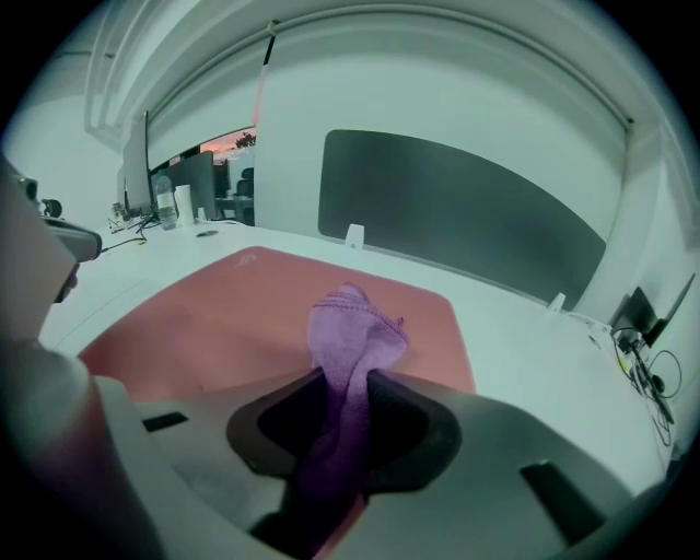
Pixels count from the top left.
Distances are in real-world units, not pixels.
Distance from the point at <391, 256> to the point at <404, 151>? 22.0 cm
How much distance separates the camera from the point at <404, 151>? 25.3 cm
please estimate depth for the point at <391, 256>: 37.1 cm
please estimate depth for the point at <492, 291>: 30.1 cm
